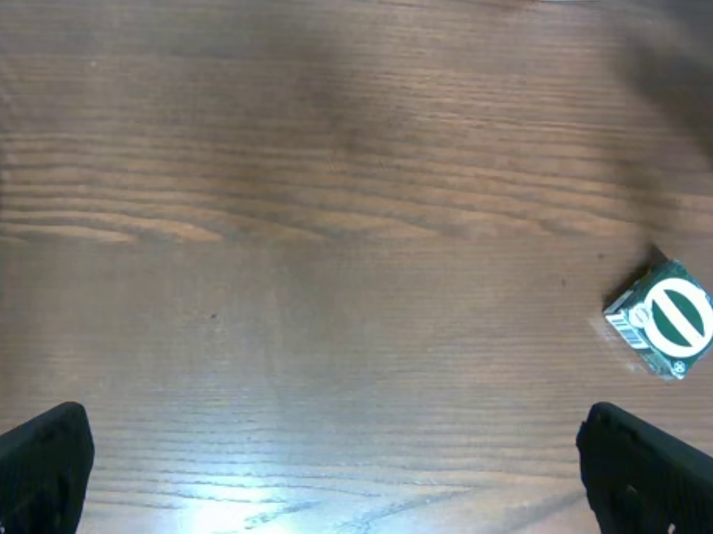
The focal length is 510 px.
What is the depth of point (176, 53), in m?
0.390
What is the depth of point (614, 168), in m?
0.405
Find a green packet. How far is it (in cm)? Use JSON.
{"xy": [667, 318], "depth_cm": 36.2}
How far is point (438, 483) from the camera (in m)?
0.354
